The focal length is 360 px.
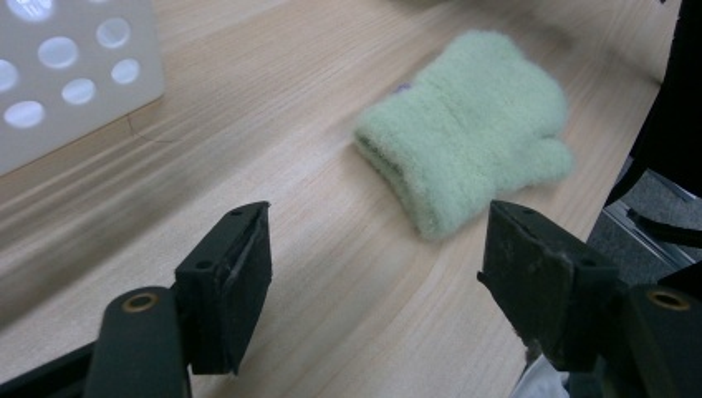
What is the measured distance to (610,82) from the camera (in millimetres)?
241

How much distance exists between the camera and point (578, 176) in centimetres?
18.9

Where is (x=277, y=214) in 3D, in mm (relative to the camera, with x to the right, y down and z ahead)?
(-27, 6, 132)

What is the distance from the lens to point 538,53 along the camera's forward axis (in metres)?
0.23

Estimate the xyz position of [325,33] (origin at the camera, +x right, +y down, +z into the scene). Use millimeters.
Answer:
(-13, -84, 183)

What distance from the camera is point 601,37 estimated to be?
10.46 inches

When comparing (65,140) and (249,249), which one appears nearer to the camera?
(249,249)

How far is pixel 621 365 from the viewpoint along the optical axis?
0.06 metres

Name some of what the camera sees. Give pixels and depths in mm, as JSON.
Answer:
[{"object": "plain mitten", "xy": [467, 150], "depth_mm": 147}, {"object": "white perforated basket", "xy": [65, 75], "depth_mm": 100}]

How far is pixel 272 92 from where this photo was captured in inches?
6.17

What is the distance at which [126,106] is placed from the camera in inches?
5.00

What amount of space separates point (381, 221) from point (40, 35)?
11.5 centimetres

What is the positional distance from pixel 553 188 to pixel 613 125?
82mm

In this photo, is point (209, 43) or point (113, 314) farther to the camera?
point (209, 43)

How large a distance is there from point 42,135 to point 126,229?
3.7cm

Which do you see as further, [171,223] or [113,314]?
[171,223]

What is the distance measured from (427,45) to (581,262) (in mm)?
169

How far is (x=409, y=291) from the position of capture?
5.27 inches
